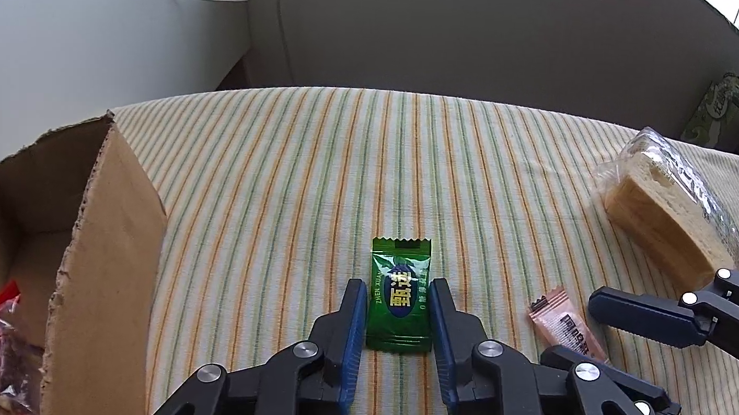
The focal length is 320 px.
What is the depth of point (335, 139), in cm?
17.9
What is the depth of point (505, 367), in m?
0.07
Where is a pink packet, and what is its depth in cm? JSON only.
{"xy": [555, 319], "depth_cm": 11.9}
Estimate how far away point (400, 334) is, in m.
0.11
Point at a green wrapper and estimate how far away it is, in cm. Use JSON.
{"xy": [399, 321], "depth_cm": 11.3}
